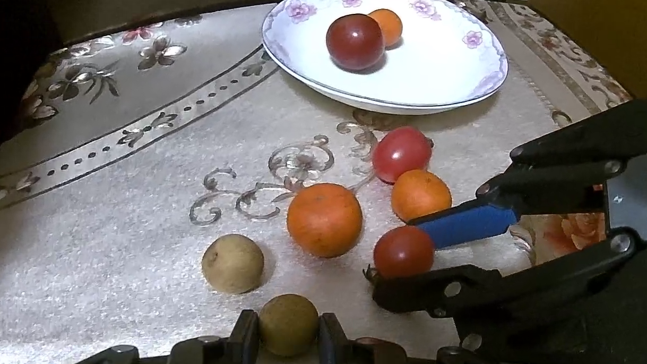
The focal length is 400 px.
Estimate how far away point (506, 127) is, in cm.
23.9
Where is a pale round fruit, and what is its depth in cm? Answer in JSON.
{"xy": [232, 263], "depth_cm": 16.2}
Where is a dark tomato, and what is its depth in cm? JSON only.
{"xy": [354, 41], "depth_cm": 23.9}
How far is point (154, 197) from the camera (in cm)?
21.1
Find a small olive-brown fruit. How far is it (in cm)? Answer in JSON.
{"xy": [288, 324], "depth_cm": 14.7}
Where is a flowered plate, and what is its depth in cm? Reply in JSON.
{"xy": [455, 89], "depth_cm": 25.1}
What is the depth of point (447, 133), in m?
0.237
